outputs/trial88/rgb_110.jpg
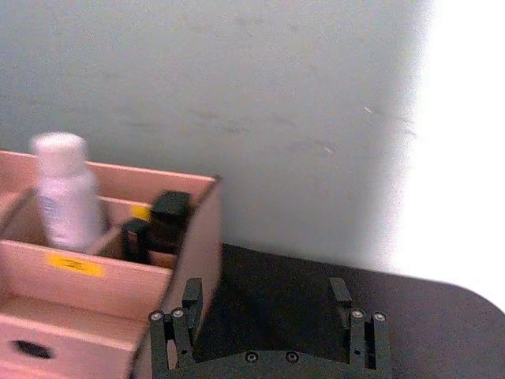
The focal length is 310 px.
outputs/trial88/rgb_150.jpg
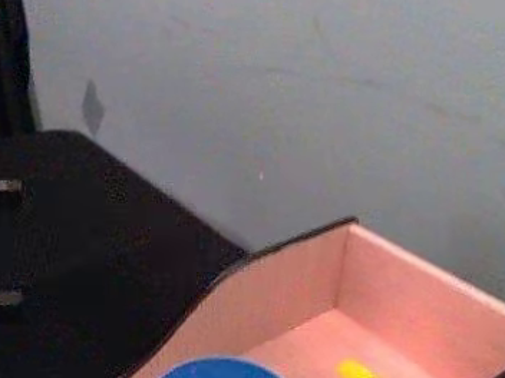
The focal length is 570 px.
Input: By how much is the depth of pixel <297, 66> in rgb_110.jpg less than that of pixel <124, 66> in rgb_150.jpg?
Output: 30.1 centimetres
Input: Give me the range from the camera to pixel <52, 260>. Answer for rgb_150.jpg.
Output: 49.9 centimetres
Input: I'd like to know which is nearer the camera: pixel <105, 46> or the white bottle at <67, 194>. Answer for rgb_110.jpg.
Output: the white bottle at <67, 194>
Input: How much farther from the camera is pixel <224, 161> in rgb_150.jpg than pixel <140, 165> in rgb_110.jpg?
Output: 9.9 centimetres
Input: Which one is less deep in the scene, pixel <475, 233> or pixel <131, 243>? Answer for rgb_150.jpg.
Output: pixel <475, 233>
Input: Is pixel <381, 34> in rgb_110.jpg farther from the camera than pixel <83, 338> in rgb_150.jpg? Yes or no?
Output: no
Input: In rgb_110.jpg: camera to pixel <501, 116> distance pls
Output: 32.7 centimetres
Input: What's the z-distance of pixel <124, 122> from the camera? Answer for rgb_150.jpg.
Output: 68.3 centimetres
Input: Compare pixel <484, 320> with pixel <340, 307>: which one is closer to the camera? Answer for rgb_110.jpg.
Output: pixel <340, 307>
